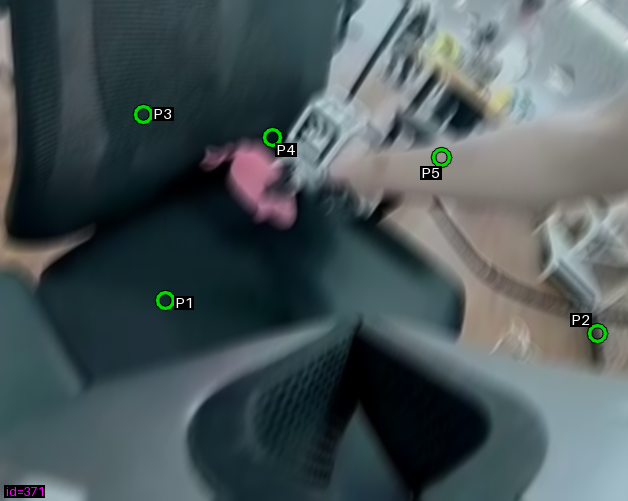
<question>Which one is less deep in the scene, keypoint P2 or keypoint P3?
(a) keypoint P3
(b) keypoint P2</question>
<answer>a</answer>
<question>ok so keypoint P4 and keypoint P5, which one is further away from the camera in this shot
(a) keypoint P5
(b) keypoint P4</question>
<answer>b</answer>
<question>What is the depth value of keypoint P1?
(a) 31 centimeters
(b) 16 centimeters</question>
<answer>a</answer>
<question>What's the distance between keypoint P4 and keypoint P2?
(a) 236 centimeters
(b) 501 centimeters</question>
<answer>a</answer>
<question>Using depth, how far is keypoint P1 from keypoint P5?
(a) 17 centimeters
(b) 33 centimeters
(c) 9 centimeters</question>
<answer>b</answer>
